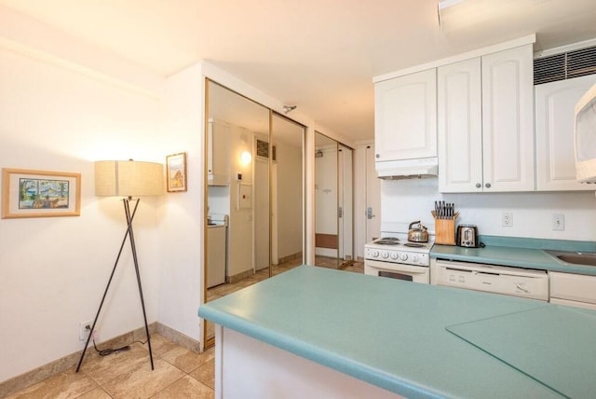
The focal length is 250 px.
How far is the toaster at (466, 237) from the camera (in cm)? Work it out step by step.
Edge pixels: (467, 224), (467, 247)
Actual span ~ 19.9 cm
Apparent span = 247 - 224 = 23 px
Distance from the camera = focal length * actual span / apparent span = 250 * 19.9 / 23 = 216.3 cm
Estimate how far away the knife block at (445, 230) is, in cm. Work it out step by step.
Edge pixels: (455, 213), (455, 245)
Actual span ~ 29.4 cm
Apparent span = 245 - 213 = 32 px
Distance from the camera = focal length * actual span / apparent span = 250 * 29.4 / 32 = 229.7 cm
